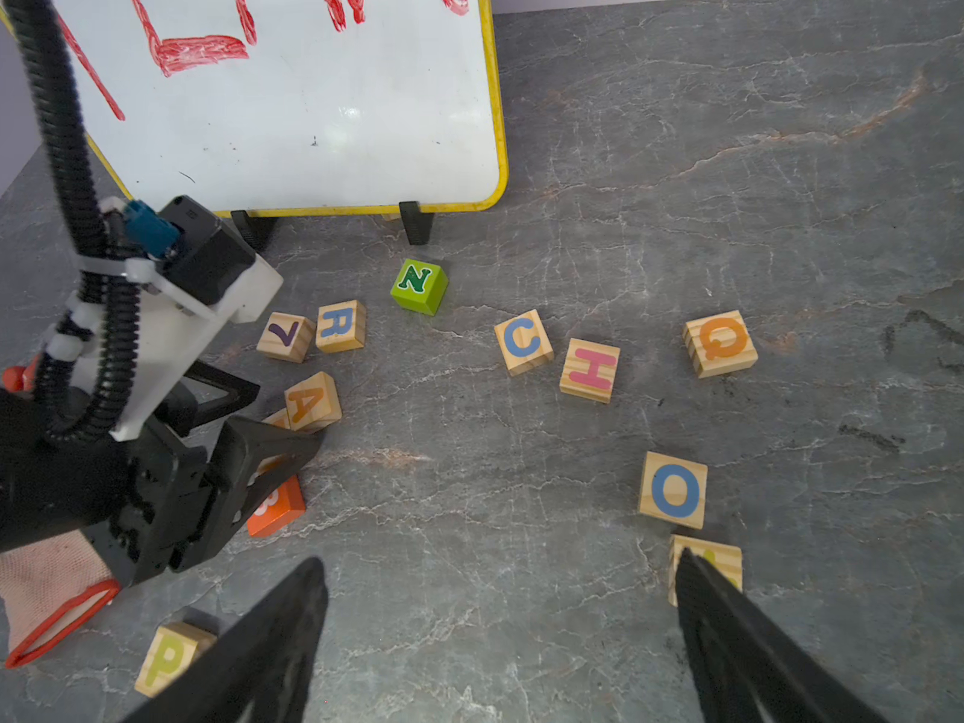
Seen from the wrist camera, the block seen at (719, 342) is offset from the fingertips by 4.9 inches right.
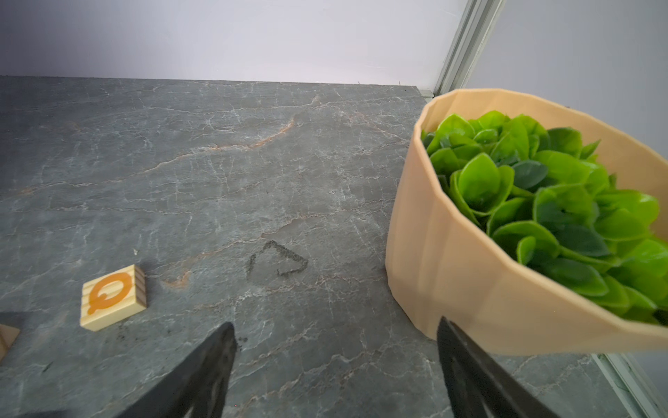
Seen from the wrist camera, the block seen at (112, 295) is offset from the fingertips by 6.0 inches left.
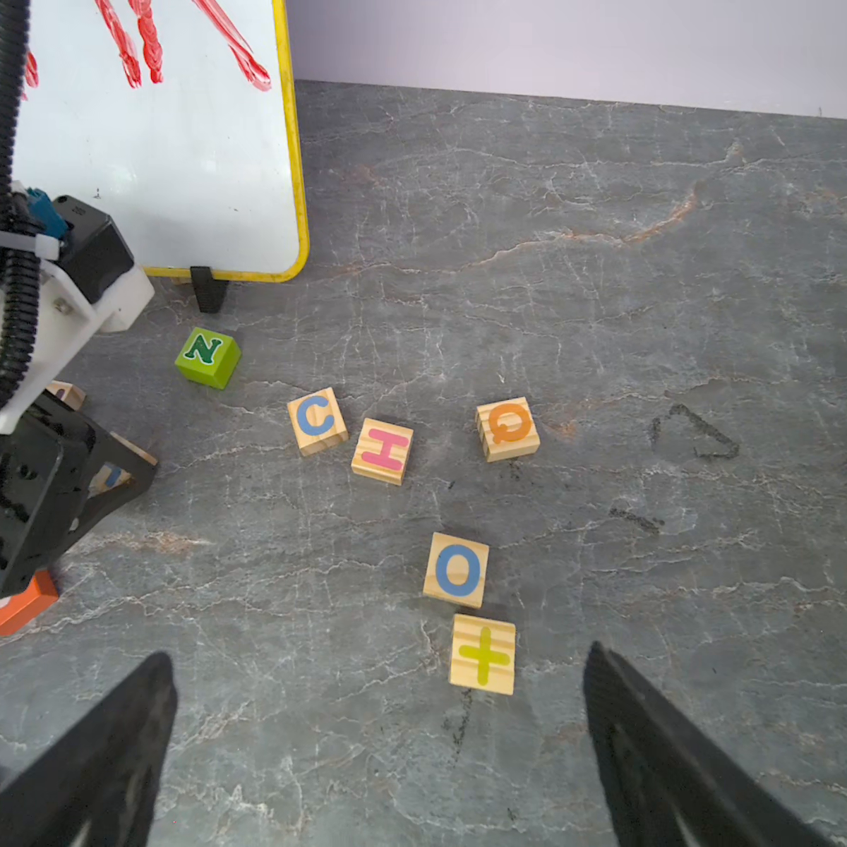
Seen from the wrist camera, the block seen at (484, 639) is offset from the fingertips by 2.0 inches right.
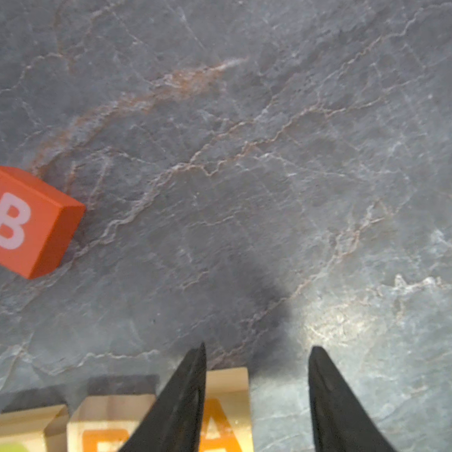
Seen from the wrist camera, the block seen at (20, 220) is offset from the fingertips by 3.2 inches left.
